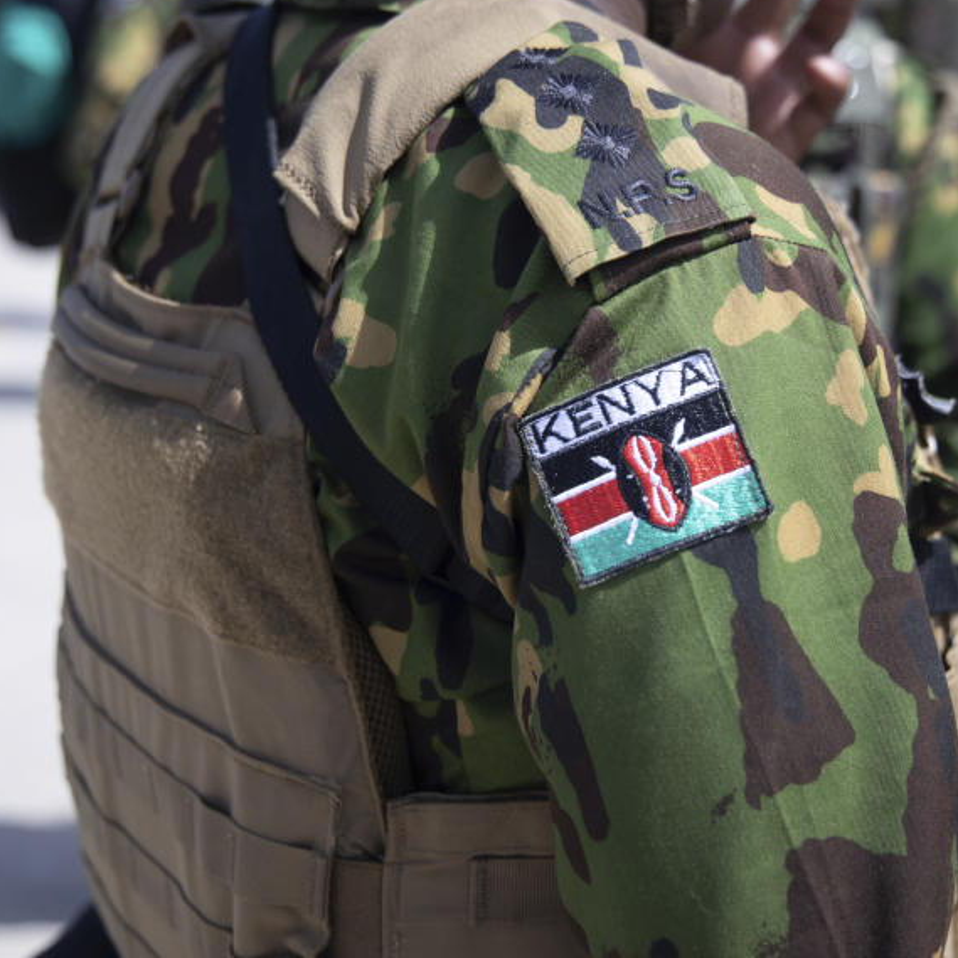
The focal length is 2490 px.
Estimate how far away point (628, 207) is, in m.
0.928
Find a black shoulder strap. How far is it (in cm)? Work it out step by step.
Pixel: (302, 319)
Edges: (231, 46), (479, 601)
Size in pixels = sqrt((479 - 231)^2 + (601 - 46)^2) = 608 px
Physical size ≈ 24.5 cm
Depth = focal length * physical size / size in pixels = 2490 * 24.5 / 608 = 100.3 cm
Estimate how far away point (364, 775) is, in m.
1.021
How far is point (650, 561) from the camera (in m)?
0.906
